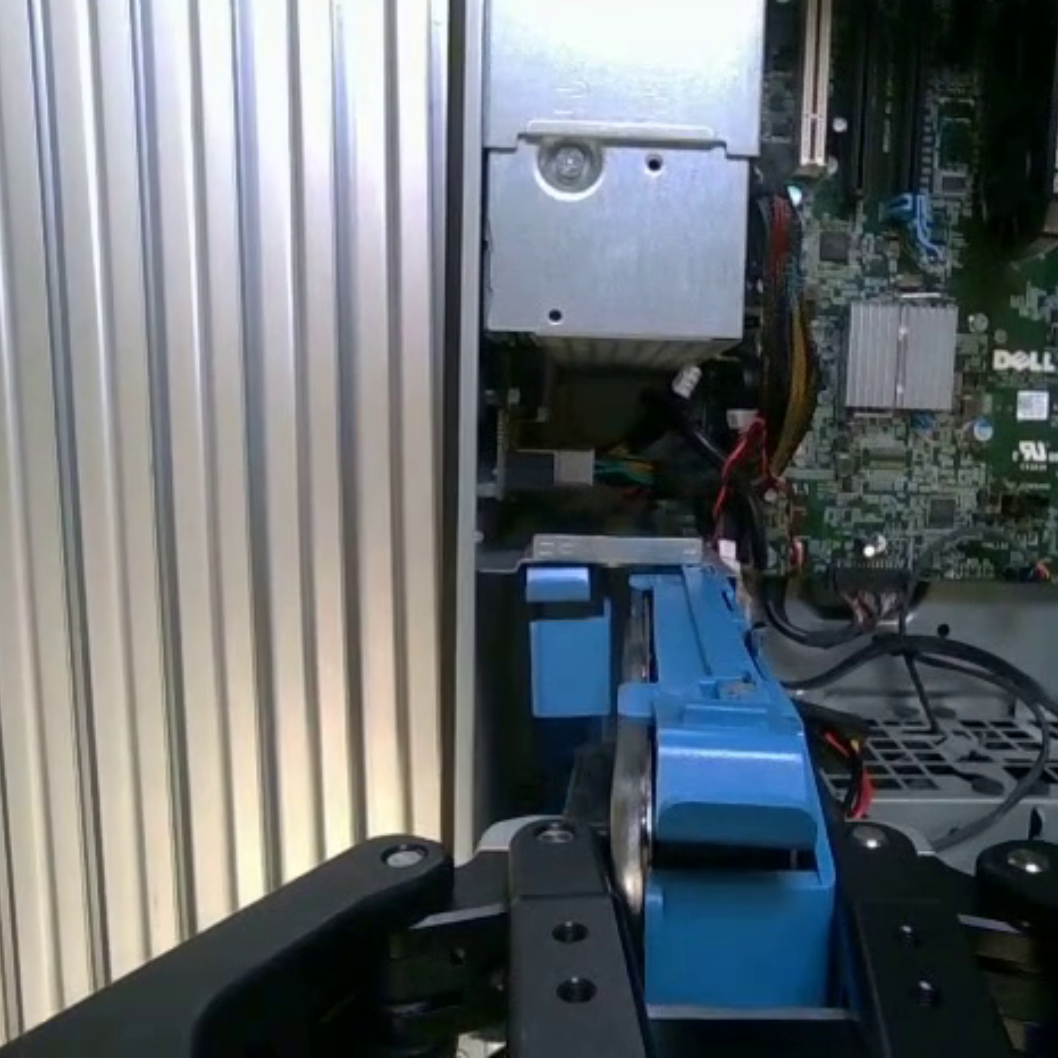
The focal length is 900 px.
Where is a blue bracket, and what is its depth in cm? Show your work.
Position in the image: (734, 927)
Endpoints: (654, 796), (816, 780)
Size in the image = sqrt((816 - 654)**2 + (796 - 780)**2) = 163 px
Real size ~ 2.0 cm
Depth = focal length * real size / size in the image = 900 * 2.0 / 163 = 11.0 cm
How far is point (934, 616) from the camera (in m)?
0.395
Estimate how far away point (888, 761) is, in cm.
34.4
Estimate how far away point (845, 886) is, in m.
0.102
